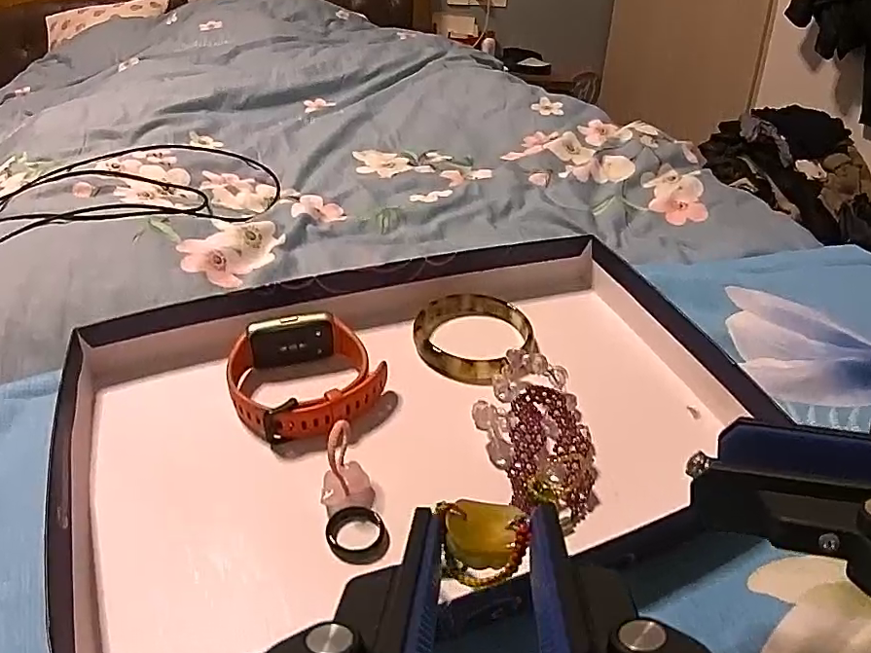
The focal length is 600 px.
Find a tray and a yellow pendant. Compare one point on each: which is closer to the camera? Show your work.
Tray: pixel (189, 555), depth ≈ 19.9 cm
Yellow pendant: pixel (481, 532), depth ≈ 12.2 cm
Depths: 12.2 < 19.9
Closer: yellow pendant
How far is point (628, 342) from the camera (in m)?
0.330
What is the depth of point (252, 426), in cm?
24.7
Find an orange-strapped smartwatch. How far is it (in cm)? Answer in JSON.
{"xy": [297, 340], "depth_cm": 27.6}
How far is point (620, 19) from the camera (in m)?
2.279
